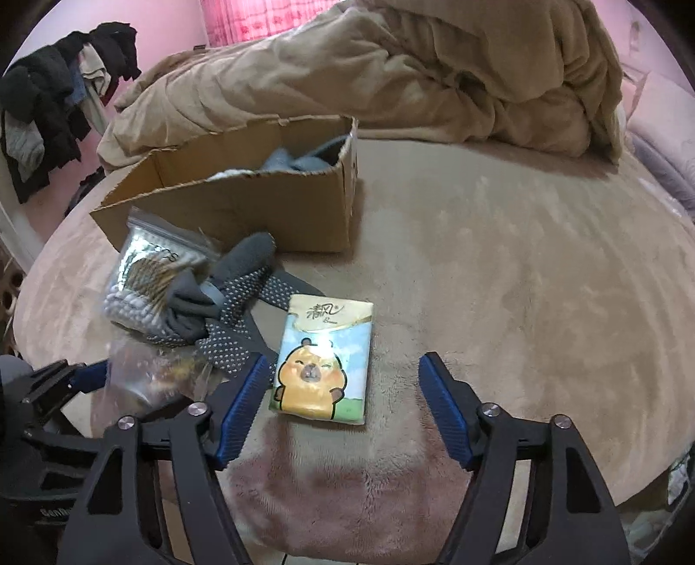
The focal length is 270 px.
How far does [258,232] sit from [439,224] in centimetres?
14.5

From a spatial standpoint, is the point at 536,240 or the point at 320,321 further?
the point at 536,240

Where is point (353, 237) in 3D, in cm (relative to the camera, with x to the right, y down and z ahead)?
(0.8, -3.7, 21.0)

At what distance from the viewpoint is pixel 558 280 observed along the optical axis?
164mm

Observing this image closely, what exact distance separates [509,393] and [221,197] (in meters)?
0.21

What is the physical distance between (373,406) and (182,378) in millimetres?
121

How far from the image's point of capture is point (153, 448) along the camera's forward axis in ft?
0.18

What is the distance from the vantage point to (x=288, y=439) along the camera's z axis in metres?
0.13

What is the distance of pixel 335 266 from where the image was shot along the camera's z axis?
0.19 metres

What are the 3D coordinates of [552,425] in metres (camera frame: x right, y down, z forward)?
(0.071, 0.048, 0.060)

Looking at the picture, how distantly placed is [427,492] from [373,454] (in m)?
0.04

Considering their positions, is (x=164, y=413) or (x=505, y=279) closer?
(x=164, y=413)

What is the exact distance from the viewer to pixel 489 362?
0.449 ft

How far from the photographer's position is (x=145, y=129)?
403mm

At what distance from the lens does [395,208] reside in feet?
0.76

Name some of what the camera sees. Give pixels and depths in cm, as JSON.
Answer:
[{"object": "cardboard box", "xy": [243, 195], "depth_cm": 15.4}, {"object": "rumpled tan duvet", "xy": [434, 78], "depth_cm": 30.3}, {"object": "tissue pack", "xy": [323, 361], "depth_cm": 12.4}]

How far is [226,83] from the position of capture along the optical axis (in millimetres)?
326

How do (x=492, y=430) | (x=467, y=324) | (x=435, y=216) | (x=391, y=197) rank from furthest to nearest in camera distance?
(x=391, y=197), (x=435, y=216), (x=467, y=324), (x=492, y=430)
